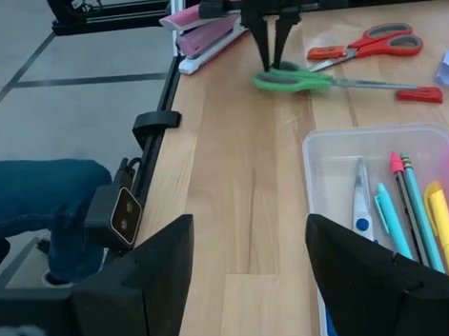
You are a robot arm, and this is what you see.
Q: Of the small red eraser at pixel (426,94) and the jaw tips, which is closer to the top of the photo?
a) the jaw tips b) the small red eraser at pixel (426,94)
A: b
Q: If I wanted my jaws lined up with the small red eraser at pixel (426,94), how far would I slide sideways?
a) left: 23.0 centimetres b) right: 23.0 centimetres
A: b
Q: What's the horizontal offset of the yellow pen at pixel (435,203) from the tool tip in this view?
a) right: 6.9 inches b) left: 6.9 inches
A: a
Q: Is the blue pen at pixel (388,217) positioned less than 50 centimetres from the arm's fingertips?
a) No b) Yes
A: b
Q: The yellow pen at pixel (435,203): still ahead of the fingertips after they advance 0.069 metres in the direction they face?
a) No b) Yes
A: b
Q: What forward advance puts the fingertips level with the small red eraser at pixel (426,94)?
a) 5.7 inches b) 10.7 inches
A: b
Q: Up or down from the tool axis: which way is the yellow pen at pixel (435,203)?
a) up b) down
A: b
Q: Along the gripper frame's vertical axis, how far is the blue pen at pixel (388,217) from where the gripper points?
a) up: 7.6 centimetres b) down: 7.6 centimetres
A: b
